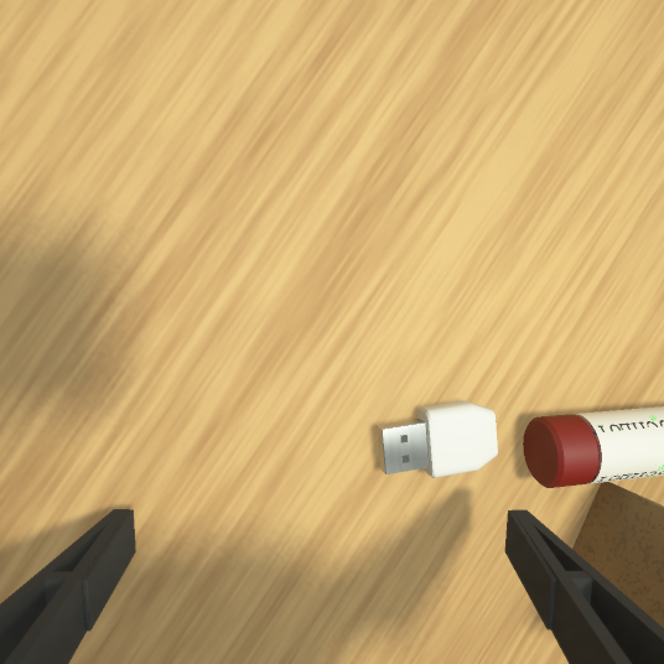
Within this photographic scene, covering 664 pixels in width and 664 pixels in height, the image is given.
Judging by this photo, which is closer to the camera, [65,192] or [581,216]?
[65,192]

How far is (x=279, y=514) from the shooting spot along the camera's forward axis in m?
0.147

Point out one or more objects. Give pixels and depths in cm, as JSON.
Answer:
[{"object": "plug", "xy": [440, 440], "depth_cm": 14.6}]

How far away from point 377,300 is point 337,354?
0.057 feet

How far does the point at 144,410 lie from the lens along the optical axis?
13.8cm

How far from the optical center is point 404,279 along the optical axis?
0.149 m

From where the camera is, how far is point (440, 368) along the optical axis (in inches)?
6.05

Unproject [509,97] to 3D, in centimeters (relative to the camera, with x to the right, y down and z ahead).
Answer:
(4.7, -6.2, 15.1)

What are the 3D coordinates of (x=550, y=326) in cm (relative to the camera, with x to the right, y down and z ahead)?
(6.1, -0.2, 16.0)

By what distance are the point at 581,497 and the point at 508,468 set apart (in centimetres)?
2.6

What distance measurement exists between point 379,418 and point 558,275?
0.064 m

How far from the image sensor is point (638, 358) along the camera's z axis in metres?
0.166

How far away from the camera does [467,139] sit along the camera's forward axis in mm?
150

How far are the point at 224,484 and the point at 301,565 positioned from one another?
0.098ft

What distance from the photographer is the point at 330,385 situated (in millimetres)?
148

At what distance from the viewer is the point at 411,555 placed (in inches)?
6.15

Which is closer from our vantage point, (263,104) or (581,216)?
(263,104)
